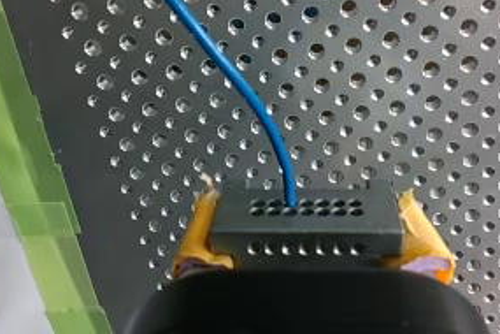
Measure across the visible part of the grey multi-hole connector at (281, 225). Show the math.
Physical size ≈ 4.0 cm
Endpoints: (213, 225), (400, 225)
Apparent size = 400 − 213 = 187 px
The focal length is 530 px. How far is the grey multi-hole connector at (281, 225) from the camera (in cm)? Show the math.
Distance from the camera = focal length × physical size / apparent size = 530 × 4.0 / 187 = 11.3 cm
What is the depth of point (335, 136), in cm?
30.9
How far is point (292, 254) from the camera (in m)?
0.112
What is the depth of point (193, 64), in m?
0.291
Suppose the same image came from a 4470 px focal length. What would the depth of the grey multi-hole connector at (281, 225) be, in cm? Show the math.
Distance from the camera = focal length × physical size / apparent size = 4470 × 4.0 / 187 = 95.6 cm
